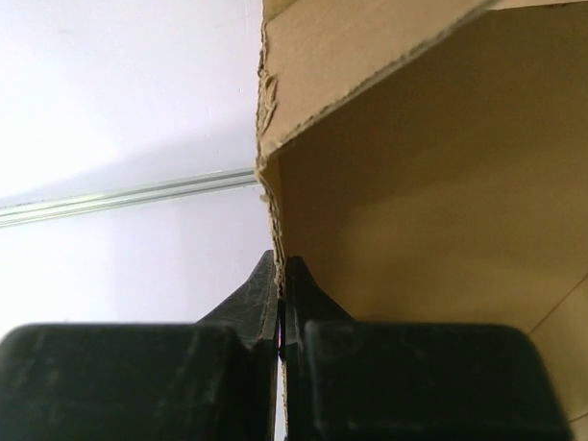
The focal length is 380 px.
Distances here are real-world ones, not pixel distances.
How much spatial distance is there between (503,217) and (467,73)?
0.269 ft

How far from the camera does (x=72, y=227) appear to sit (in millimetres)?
772

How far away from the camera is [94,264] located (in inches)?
29.32

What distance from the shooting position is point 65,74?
50.3 cm

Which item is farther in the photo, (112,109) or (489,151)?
(112,109)

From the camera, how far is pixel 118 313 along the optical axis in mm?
711

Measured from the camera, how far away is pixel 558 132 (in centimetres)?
18.5

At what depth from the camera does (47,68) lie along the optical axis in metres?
0.488

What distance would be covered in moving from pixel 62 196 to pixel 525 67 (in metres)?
0.826

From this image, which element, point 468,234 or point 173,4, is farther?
point 173,4

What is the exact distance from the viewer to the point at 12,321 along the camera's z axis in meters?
0.698

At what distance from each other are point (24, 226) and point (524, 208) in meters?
0.888

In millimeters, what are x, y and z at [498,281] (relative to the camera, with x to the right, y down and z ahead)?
(122, 37, 224)

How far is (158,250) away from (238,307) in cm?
72.1

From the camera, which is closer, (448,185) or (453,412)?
(453,412)

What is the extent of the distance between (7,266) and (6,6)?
0.531 metres

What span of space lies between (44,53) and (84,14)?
0.081m

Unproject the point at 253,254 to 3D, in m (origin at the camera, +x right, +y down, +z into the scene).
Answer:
(-0.083, 0.068, 0.767)

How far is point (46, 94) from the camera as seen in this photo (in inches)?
20.73

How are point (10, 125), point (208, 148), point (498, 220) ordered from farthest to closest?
point (208, 148) > point (10, 125) > point (498, 220)

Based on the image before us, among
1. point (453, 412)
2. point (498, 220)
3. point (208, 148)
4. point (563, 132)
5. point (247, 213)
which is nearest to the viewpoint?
point (453, 412)

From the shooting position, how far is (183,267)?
751mm

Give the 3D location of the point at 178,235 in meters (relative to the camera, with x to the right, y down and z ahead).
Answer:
(-0.239, 0.032, 0.775)
